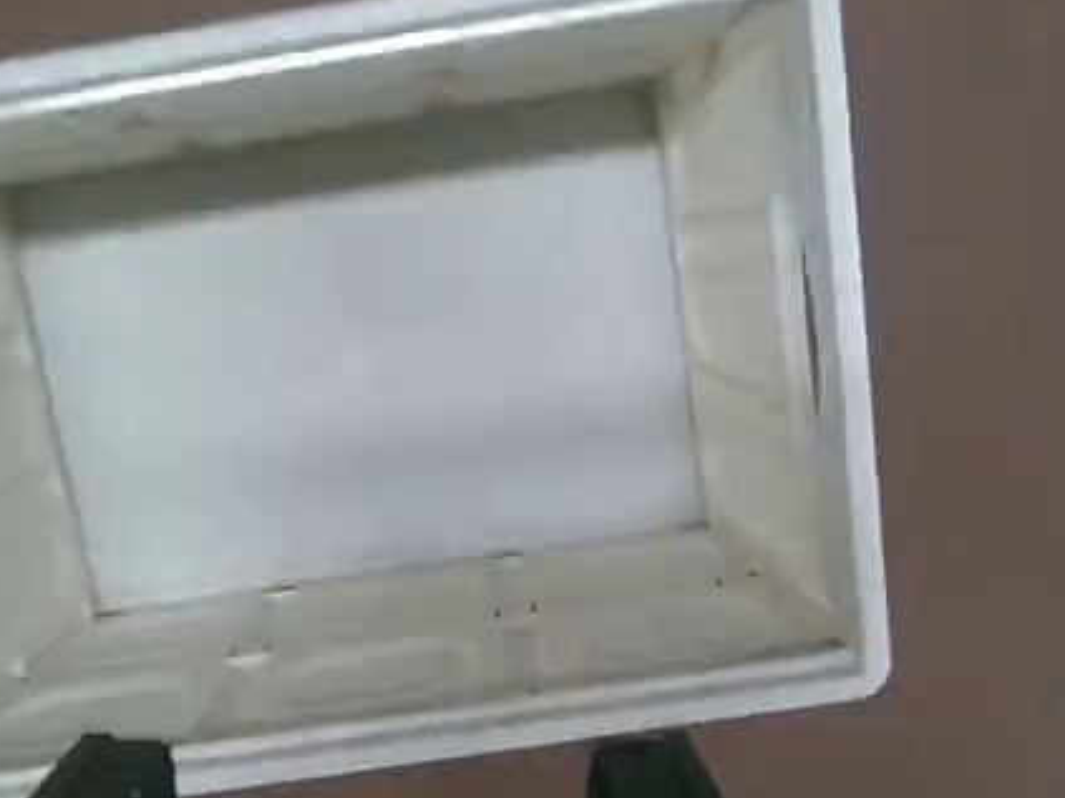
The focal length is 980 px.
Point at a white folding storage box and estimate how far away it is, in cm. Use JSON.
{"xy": [346, 386], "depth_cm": 54.5}
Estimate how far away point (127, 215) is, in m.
0.527
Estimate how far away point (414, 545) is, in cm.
56.1
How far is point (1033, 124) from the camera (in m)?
0.548
